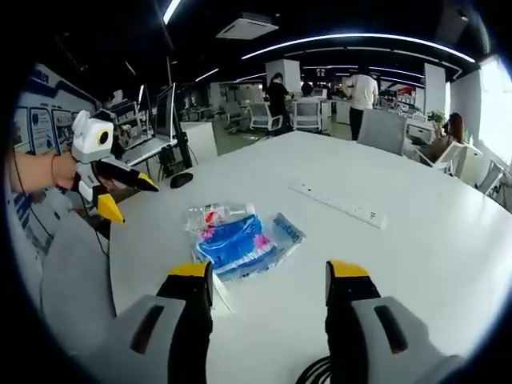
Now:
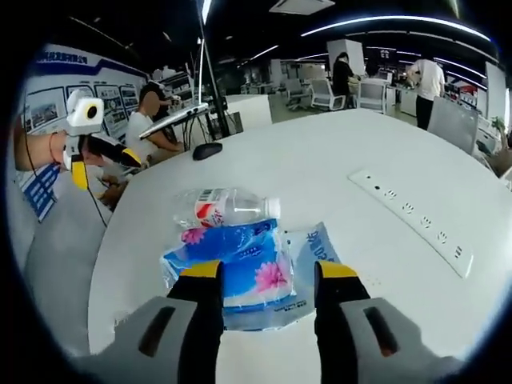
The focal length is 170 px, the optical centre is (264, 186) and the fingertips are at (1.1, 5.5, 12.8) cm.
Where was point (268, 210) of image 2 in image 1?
[248, 211]
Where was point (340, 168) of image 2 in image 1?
[282, 180]
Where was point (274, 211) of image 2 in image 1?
[252, 210]
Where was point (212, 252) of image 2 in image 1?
[221, 240]
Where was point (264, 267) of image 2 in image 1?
[256, 237]
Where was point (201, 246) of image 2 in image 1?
[213, 238]
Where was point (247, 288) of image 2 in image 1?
[250, 250]
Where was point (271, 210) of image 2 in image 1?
[250, 210]
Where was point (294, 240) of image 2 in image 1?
[265, 223]
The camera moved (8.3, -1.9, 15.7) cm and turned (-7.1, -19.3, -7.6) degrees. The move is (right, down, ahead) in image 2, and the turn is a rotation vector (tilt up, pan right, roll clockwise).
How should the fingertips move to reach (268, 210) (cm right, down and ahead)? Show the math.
Same point in image 1: (248, 211)
Lens distortion: small
Corrected for the turn = (248, 211) rotated by (7.1, 19.3, 7.6) degrees = (304, 191)
Disparity in x = 304 − 268 = 36 px
Pixels from centre = 304 − 264 = 40 px
Depth = (focal length × move right − pixels from centre × move ahead) ÷ disparity = (170 × 8.3 − 40 × 15.7) ÷ 36 = (1411 − 628) ÷ 36 = 783 ÷ 36 = 21.8 cm
Right of the camera = (x − centre x) × depth ÷ focal length = (268 − 264) × 21.8 ÷ 170 = 0.5 cm
Down from the camera = (y − centre y) × depth ÷ focal length = (210 − 186) × 21.8 ÷ 170 = 3.1 cm
Offset = (right, down, depth) − fingertips = (0.5, 3.1, 21.8) − (1.1, 5.5, 12.8) = (-0.6, -2.4, 9.0) cm
Between the fingers? no
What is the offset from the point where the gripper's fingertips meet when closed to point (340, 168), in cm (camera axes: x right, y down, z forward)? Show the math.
Same point in image 1: (282, 180)
Lens distortion: small
Corrected for the turn = (282, 180) rotated by (7.1, 19.3, 7.6) degrees = (347, 164)
Disparity in x = 347 − 340 = 7 px, too small to triangulate
Depth by eye ≈ 32.9 cm
Right of the camera ≈ 15.8 cm
Down from the camera ≈ -3.7 cm
Offset = (right, down, depth) − fingertips = (15.8, -3.7, 32.9) − (1.1, 5.5, 12.8) = (14.7, -9.2, 20.1) cm
Between the fingers? no
